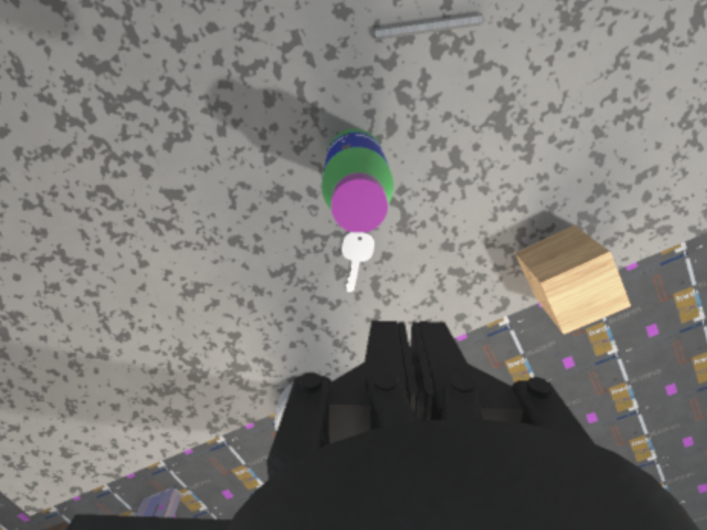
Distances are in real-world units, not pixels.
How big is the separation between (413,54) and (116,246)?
28.5cm

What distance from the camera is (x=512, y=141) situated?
1.066ft

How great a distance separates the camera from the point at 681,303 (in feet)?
4.393

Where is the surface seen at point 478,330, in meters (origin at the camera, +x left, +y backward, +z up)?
(-0.387, -1.372, -0.198)

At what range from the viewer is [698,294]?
1.325 meters

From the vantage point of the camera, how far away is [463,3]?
0.922 ft

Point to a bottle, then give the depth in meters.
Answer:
(358, 188), 0.219 meters

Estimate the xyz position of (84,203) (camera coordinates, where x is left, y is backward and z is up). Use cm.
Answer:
(22.0, -34.0, 5.1)

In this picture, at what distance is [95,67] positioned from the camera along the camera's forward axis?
11.55 inches

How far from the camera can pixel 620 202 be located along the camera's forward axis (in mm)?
350

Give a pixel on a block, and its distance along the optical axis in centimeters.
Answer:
(573, 278), 32.1 centimeters

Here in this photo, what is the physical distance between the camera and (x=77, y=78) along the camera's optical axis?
0.972 feet

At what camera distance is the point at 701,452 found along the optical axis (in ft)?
5.336

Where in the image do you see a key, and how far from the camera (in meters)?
(356, 252), 0.361 meters
